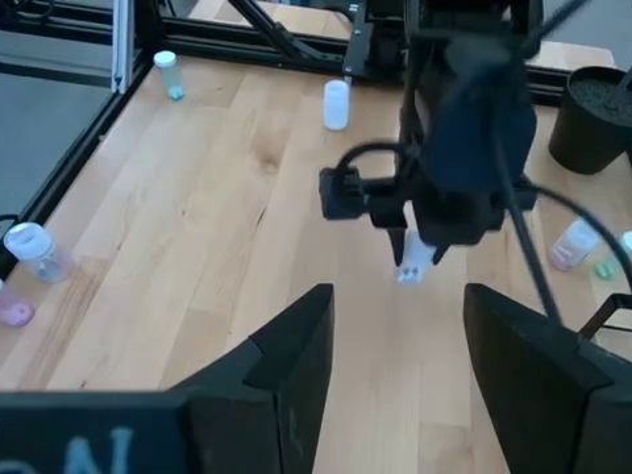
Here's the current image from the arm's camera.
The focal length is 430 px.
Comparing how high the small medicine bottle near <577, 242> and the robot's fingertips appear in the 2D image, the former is higher.
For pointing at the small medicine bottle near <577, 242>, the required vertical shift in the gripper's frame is down.
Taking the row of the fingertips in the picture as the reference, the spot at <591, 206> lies above it.
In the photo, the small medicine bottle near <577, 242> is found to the right of the gripper.
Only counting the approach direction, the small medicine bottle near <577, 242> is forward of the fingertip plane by 0.32 m.
